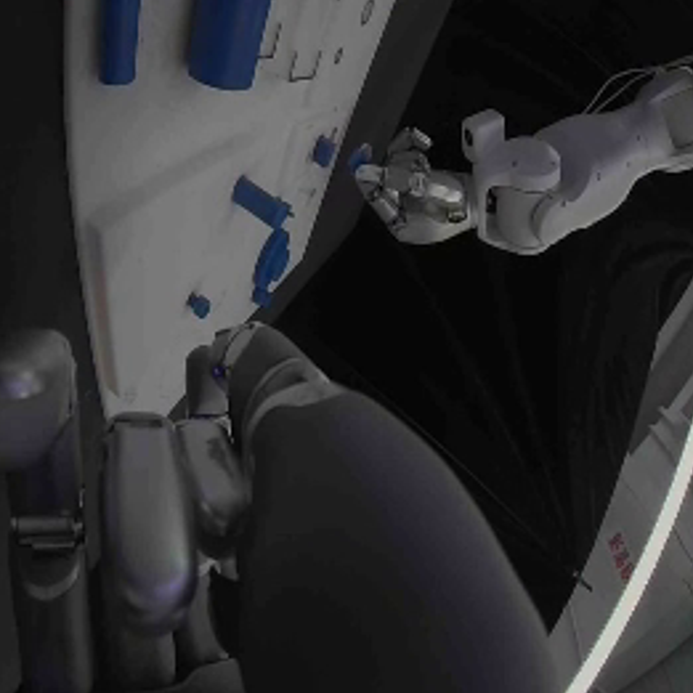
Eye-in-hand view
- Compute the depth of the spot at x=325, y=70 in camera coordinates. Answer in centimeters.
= 27.8
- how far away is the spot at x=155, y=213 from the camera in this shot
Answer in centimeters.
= 16.4
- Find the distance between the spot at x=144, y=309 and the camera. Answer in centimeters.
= 19.2
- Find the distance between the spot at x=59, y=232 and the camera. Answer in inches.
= 5.1
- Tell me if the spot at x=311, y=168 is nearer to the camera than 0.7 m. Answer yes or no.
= Yes.
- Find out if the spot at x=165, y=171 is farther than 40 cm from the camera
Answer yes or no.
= No.
